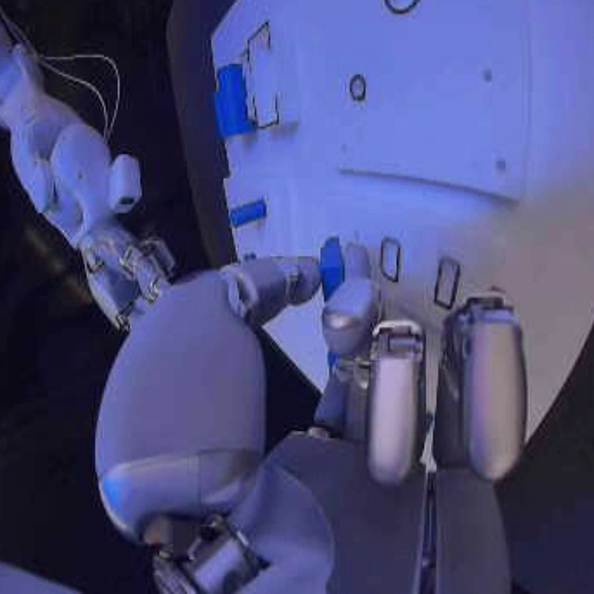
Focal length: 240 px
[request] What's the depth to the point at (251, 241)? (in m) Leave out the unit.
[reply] 0.290
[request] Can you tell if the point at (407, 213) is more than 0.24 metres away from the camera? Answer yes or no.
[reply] no
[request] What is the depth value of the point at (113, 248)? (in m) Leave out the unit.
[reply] 0.222
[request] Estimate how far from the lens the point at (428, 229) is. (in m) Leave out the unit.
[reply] 0.114
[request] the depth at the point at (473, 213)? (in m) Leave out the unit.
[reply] 0.092
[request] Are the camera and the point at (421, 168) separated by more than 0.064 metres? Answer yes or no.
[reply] yes
